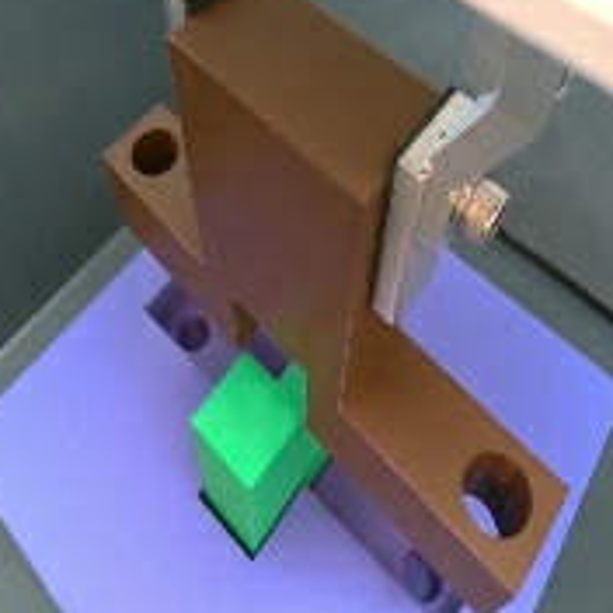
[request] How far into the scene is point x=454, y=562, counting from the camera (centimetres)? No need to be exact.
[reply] roughly 16 cm
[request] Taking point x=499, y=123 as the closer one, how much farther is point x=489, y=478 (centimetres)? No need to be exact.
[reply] roughly 8 cm
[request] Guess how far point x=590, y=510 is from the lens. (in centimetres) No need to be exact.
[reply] roughly 30 cm
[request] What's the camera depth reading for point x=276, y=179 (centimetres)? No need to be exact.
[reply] roughly 12 cm
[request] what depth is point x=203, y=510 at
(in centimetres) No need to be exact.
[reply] roughly 24 cm
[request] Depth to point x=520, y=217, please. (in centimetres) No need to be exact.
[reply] roughly 37 cm
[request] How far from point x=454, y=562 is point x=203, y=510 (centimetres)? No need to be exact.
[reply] roughly 12 cm
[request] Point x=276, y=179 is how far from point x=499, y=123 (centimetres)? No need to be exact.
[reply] roughly 5 cm
